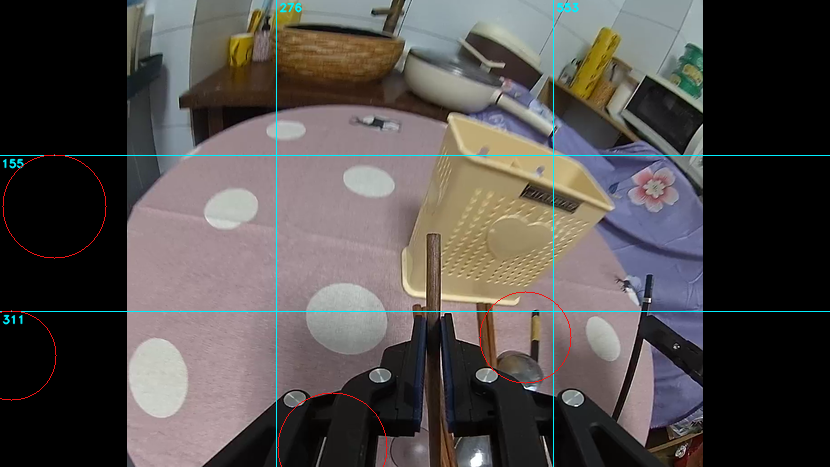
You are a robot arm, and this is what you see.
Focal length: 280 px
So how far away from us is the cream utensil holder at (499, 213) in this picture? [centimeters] 18.7 cm
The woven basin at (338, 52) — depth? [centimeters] 52.4 cm
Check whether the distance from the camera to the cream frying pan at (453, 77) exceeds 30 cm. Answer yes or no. yes
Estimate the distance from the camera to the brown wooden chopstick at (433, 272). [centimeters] 11.8 cm
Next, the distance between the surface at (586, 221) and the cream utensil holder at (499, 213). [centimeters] 7.9 cm
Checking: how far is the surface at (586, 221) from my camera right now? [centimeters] 19.3 cm
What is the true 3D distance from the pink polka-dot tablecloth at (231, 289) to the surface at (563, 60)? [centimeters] 141.5 cm
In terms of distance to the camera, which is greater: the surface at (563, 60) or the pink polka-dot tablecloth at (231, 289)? the surface at (563, 60)
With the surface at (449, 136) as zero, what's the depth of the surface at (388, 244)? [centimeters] 11.5 cm
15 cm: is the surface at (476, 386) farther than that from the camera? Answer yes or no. no
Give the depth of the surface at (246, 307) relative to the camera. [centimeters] 20.2 cm
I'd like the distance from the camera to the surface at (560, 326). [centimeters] 28.2 cm
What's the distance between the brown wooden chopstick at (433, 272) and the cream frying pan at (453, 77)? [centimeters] 63.4 cm
